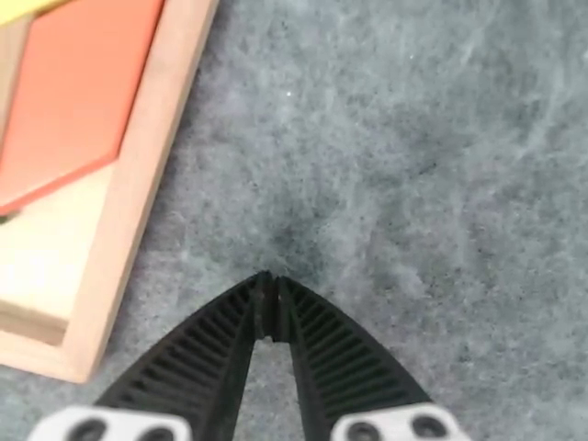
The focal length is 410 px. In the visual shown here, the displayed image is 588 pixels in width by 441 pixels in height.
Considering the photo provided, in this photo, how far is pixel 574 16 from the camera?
0.373 ft

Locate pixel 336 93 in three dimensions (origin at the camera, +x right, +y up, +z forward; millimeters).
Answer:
(9, 35, 114)

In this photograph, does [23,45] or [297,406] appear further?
[297,406]

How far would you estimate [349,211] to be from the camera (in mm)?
121

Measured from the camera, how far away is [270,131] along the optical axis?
11.5 cm

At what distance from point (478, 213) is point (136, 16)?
0.106m

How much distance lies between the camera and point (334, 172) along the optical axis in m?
0.118

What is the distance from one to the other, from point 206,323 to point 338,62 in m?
0.076

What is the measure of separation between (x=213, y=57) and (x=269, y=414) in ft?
0.353

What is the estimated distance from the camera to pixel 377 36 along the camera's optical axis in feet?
0.367

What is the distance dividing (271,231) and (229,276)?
0.018m

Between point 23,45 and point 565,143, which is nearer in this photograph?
point 23,45

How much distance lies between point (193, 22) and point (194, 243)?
58mm

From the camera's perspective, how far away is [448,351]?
5.18 inches

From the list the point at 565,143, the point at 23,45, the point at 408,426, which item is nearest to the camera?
the point at 408,426

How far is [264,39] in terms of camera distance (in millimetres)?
110

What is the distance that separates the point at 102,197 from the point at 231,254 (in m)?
0.038

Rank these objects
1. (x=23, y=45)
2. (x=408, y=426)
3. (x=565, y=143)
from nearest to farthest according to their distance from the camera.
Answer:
(x=408, y=426) → (x=23, y=45) → (x=565, y=143)

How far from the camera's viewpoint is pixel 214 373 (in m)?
0.086

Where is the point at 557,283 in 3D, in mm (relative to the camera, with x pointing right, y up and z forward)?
(79, -19, 130)

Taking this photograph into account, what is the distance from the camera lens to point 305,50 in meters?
0.111

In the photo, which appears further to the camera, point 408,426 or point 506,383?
point 506,383

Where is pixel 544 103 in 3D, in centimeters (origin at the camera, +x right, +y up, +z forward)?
(6.9, 3.3, 11.8)
